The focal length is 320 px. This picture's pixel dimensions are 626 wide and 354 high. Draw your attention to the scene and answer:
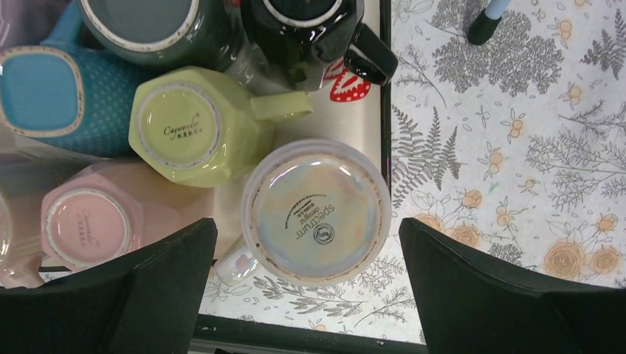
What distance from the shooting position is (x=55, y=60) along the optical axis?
17.5 centimetres

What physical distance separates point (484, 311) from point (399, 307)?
256 millimetres

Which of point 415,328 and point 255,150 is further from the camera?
point 415,328

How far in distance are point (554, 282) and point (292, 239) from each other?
125 mm

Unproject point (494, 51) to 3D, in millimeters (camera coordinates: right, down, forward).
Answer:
(164, -117, 285)

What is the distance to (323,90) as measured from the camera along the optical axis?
0.281 metres

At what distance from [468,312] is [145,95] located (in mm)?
178

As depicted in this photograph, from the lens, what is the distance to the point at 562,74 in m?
0.290

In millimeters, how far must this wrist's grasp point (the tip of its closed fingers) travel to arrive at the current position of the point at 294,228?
31

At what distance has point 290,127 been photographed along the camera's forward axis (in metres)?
0.285

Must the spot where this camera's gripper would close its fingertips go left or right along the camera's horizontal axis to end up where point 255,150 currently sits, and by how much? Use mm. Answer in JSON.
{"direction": "left", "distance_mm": 38}

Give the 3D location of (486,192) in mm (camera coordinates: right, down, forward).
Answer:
(164, 12, 301)

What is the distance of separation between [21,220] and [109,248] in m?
0.054

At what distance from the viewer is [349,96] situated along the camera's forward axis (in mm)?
282

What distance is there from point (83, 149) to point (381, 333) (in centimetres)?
29.9

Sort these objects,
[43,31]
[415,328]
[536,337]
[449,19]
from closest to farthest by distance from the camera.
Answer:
[536,337]
[43,31]
[449,19]
[415,328]

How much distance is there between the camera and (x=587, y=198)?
30.5cm

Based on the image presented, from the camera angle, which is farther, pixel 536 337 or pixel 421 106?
pixel 421 106

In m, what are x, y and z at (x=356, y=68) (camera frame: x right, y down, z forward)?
(0.035, -0.093, 0.262)

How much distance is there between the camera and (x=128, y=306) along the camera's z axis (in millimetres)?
77

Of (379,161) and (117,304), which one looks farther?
(379,161)

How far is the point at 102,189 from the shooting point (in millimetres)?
177

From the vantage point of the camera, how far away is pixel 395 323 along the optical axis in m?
0.315

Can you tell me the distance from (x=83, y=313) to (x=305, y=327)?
0.280 meters

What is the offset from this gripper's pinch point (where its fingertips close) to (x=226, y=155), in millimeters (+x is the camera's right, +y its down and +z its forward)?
(-48, -33, 30)

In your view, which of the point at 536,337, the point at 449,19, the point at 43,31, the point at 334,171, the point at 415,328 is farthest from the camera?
the point at 415,328

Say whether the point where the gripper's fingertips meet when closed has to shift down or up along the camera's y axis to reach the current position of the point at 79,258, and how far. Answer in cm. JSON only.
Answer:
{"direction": "down", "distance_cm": 2.7}
